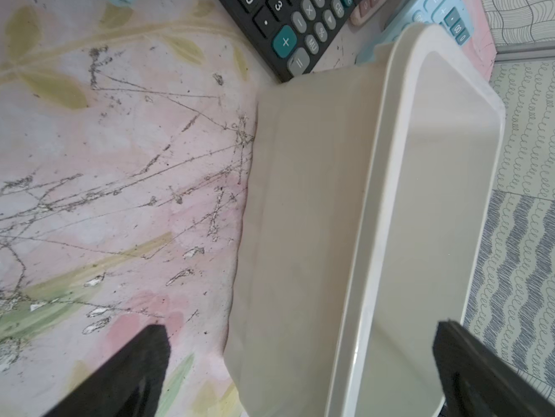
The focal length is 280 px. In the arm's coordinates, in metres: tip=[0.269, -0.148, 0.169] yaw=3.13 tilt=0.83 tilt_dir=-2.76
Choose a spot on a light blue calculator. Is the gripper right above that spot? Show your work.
Light blue calculator: pixel (431, 1)
Where the gripper would land: (149, 225)
Error right in the picture ≈ 0.250 m
Error up in the picture ≈ 0.178 m
Picture right, in the arm's axes = (cos(yaw), sin(yaw)) = (cos(3.13), sin(3.13)) = (-1.000, 0.012)
Picture up, in the arm's axes = (-sin(yaw), cos(yaw)) = (-0.012, -1.000)
Move = error right * picture right + error up * picture up = 0.250 * (-1.000, 0.012) + 0.178 * (-0.012, -1.000) = (-0.252, -0.175) m
Target = tip + move = (0.269, -0.148) + (-0.252, -0.175) = (0.017, -0.323) m
Distance to move = sqrt((-0.252)^2 + (-0.175)^2) = 0.307 m
Lined up (within 0.02 m)? 0.307 >= 0.02, so no
